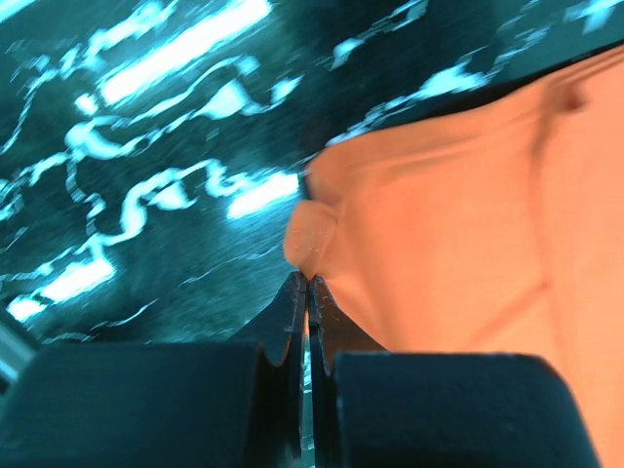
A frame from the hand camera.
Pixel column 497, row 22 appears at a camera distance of seventeen centimetres.
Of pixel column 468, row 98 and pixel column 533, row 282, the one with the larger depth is pixel column 533, row 282.
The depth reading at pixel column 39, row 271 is twenty-three centimetres.
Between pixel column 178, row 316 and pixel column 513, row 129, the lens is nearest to pixel column 513, row 129.
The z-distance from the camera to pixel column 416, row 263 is twenty-three centimetres.
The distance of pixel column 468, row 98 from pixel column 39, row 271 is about twenty-seven centimetres.
